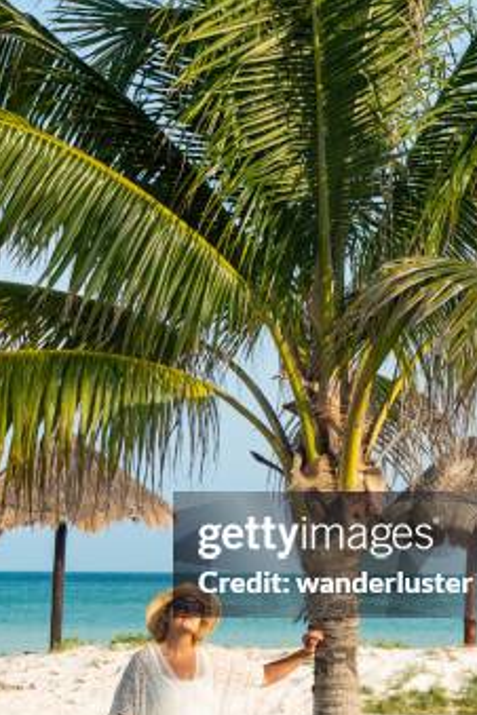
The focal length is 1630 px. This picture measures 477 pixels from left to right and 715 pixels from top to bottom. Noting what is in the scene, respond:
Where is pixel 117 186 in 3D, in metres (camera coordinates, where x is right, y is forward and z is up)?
(-0.48, 6.39, 0.67)

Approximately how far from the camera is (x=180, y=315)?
6516mm

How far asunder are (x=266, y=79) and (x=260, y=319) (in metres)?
0.99

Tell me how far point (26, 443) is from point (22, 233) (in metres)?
0.83

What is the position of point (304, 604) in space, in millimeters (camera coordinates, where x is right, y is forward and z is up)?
(277, 6785, -1028)

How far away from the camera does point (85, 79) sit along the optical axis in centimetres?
704

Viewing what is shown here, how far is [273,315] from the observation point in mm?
6747

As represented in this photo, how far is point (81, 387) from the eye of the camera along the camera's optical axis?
645cm

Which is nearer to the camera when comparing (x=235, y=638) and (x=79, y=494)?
(x=79, y=494)

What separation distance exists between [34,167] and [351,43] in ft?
4.34

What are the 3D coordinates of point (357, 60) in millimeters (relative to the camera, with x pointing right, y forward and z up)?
(466, 6335, 1162)

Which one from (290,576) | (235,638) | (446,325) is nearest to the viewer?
(446,325)

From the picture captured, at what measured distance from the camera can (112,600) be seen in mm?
73884

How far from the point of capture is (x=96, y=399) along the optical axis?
6418 mm

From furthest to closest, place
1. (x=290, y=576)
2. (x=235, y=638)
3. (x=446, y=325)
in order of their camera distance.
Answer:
(x=235, y=638)
(x=290, y=576)
(x=446, y=325)

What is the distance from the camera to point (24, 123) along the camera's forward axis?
20.7 feet

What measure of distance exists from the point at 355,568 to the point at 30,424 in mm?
1431

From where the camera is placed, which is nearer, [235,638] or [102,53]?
[102,53]

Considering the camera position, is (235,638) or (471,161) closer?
(471,161)

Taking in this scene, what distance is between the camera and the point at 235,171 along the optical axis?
6767mm

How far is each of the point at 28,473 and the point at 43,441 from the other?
10.4 inches

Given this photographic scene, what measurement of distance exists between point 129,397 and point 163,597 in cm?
81

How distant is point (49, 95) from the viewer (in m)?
7.17
